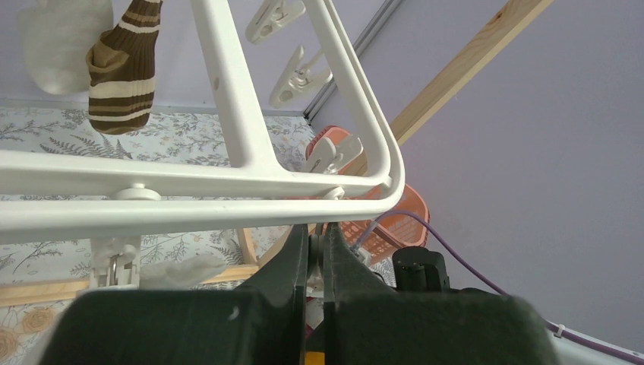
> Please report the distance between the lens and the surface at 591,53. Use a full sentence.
The surface at 591,53 appears at a camera distance of 23.1 inches.
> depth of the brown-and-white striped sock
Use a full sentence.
The brown-and-white striped sock is at a depth of 13.2 inches.
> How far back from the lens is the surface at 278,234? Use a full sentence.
Along the camera's viewing axis, the surface at 278,234 is 26.2 inches out.
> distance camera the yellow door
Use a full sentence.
The camera can't see the yellow door from here.
